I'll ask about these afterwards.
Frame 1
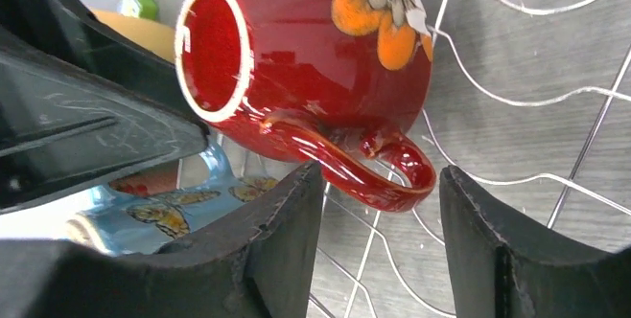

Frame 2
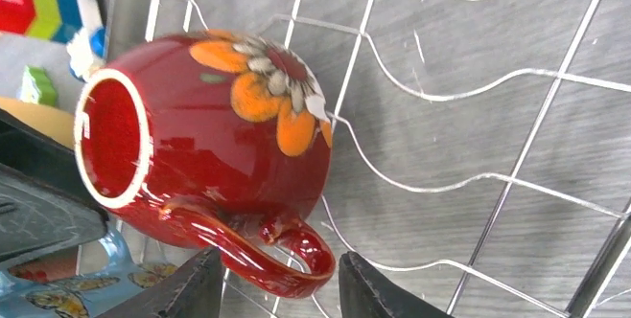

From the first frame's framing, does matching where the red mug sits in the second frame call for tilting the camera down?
no

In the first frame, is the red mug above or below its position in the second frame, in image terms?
above

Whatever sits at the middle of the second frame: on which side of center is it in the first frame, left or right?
right

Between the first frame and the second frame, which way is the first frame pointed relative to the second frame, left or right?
left

